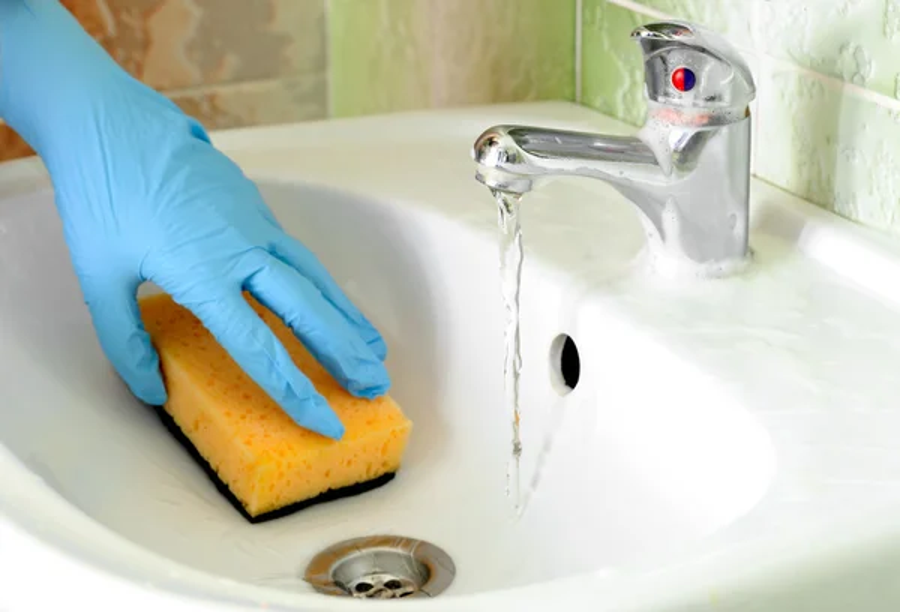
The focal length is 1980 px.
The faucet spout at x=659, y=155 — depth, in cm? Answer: about 76.7 cm
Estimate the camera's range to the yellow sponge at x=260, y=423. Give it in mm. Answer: about 796 mm
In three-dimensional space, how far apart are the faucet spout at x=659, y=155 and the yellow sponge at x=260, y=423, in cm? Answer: about 19.2 cm
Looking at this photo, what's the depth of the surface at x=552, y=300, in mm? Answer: about 801 mm
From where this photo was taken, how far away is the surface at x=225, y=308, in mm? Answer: about 786 mm
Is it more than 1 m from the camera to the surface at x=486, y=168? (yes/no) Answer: no
